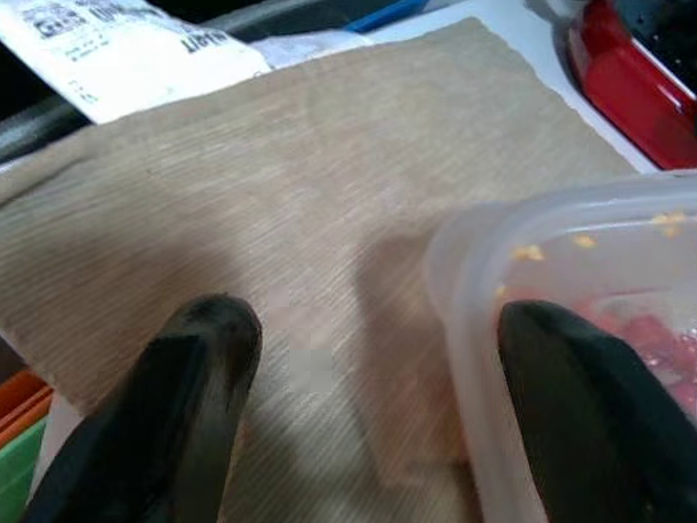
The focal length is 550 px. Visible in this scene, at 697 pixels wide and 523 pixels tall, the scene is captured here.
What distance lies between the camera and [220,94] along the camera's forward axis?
172mm

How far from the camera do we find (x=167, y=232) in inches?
5.26

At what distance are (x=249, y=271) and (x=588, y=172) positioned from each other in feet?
0.760

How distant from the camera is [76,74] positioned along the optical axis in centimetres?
14.5

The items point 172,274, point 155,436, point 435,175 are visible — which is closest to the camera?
point 155,436

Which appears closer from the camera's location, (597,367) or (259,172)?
(597,367)

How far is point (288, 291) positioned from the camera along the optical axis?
141mm

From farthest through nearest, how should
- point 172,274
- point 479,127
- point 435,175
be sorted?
point 479,127
point 435,175
point 172,274

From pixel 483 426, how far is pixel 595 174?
0.232m

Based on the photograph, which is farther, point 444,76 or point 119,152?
point 444,76

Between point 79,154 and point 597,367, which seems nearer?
point 597,367

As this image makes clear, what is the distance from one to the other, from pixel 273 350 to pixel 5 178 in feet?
0.236

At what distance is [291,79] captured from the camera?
0.655 ft

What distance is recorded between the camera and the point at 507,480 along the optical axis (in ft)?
0.364

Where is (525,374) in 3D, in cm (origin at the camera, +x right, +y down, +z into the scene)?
(3.0, 1.9, 9.2)

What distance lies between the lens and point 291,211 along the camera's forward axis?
0.159 metres

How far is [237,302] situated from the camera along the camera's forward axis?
0.325ft

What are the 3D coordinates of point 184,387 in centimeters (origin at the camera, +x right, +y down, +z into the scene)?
(-2.1, 1.6, 6.8)

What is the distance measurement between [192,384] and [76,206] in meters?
0.076

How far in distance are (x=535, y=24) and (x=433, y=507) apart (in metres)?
0.431

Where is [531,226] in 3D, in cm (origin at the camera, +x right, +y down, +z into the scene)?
(4.8, -0.9, 14.2)

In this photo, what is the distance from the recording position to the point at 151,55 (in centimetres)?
16.4

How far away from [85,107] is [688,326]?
17.1 cm
